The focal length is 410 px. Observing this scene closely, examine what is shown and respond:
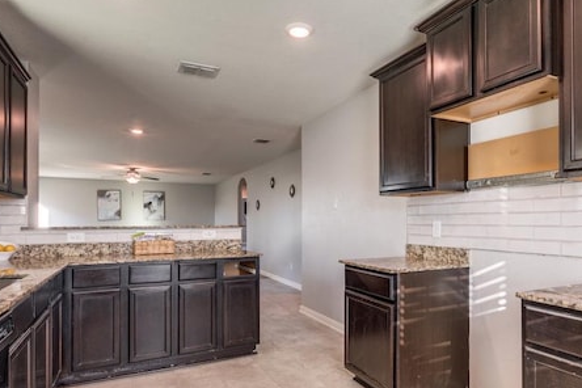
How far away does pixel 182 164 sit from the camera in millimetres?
9017

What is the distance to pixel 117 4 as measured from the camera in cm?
252

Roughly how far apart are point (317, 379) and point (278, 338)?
1.14 meters

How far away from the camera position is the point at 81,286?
10.5ft

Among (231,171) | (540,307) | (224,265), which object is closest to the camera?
(540,307)

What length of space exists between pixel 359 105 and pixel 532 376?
9.86 ft

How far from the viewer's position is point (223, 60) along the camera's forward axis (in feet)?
10.8

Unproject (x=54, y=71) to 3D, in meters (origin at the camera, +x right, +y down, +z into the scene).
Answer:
(-1.91, -1.00, 3.65)

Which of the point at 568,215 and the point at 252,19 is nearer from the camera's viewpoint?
the point at 568,215

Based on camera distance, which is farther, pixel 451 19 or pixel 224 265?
pixel 224 265

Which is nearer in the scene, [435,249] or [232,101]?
[435,249]

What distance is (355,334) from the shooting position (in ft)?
9.51

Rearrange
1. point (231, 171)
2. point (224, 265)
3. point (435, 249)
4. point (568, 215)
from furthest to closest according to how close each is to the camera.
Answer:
point (231, 171), point (224, 265), point (435, 249), point (568, 215)

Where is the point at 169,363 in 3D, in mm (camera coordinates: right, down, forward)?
(-964, 1375, 3396)

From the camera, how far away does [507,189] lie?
2.45 metres

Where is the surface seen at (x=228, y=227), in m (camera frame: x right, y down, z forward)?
(-0.60, 0.34, 4.16)

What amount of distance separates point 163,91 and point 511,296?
346 cm

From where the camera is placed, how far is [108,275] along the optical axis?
327cm

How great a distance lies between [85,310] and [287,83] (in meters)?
2.44

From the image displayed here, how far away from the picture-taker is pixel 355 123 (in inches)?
163

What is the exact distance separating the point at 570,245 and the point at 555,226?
0.14 metres

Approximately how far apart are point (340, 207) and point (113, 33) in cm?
259

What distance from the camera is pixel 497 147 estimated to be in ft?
8.21
